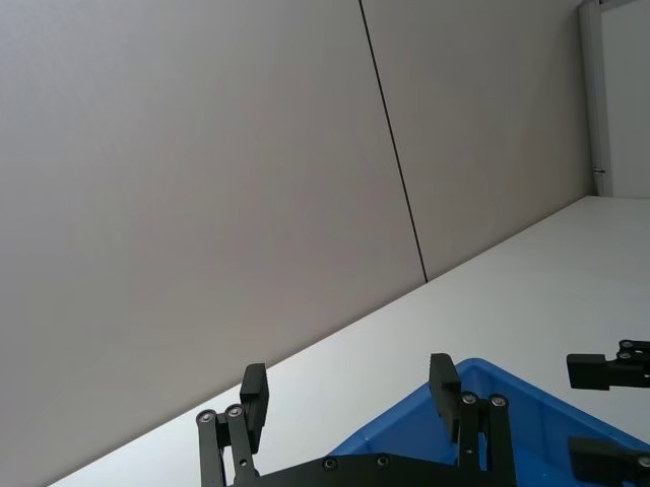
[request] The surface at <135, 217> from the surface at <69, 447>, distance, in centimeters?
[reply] It's about 26.0 centimeters.
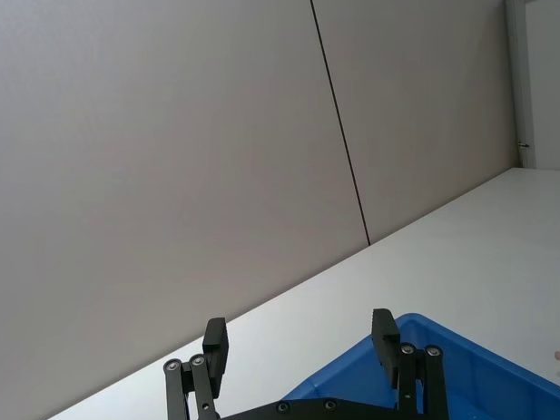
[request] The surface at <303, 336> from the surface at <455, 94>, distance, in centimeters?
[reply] It's about 53.5 centimeters.
